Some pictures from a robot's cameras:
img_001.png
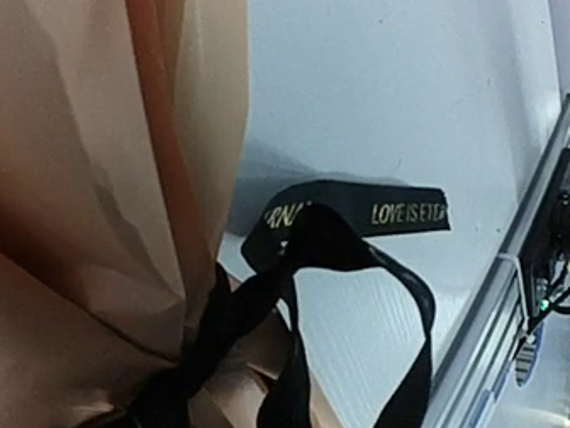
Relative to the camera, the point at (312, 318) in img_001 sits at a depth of 9.5 inches.
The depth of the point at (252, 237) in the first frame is 8.1 inches.
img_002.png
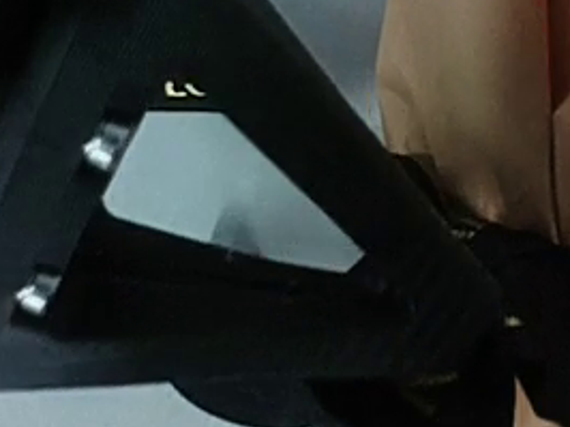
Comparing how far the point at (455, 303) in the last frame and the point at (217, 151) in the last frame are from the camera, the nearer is the point at (455, 303) in the last frame.
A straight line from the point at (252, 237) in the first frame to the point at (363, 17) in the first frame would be 4.7 inches long.
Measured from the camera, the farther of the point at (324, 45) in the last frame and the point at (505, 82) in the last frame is the point at (324, 45) in the last frame.
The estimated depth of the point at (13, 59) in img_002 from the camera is 2.8 inches.
